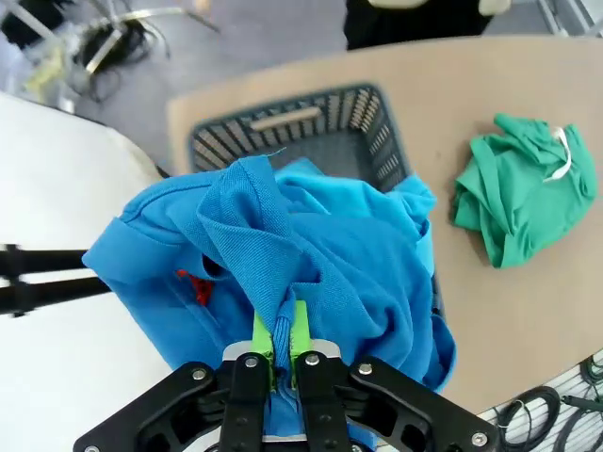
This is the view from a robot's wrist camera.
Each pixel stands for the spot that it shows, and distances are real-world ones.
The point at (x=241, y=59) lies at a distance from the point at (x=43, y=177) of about 99.2 centimetres.
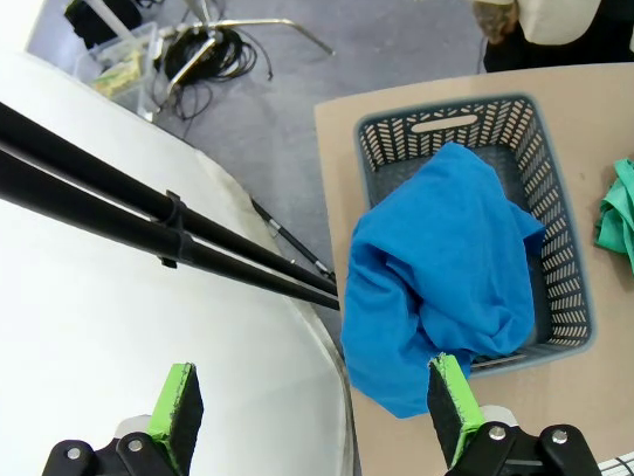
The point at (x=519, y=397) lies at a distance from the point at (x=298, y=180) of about 123.9 centimetres.
